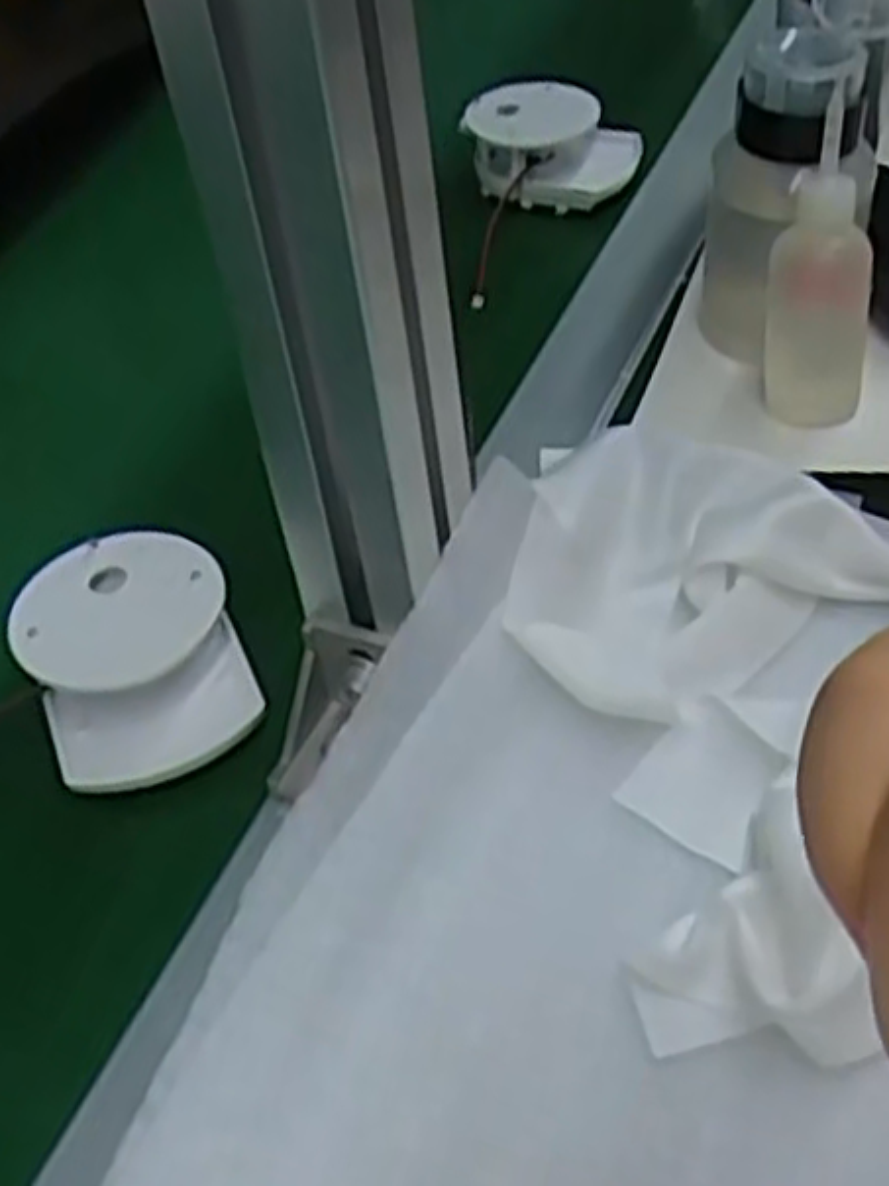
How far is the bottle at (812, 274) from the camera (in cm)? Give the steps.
Opposite edges: (839, 75), (809, 427)
Actual size ≈ 12.8 cm
Apparent size = √((839 - 809)² + (427 - 75)²) = 353 px
Focal length ≈ 1300 px
Distance = focal length · actual size / apparent size = 1300 · 12.8 / 353 = 47.1 cm
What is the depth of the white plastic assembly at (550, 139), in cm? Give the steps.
Opposite edges: (460, 131), (638, 132)
Actual size ≈ 8.8 cm
Apparent size = √((638 - 460)² + (132 - 131)²) = 178 px
Distance = focal length · actual size / apparent size = 1300 · 8.8 / 178 = 64.3 cm
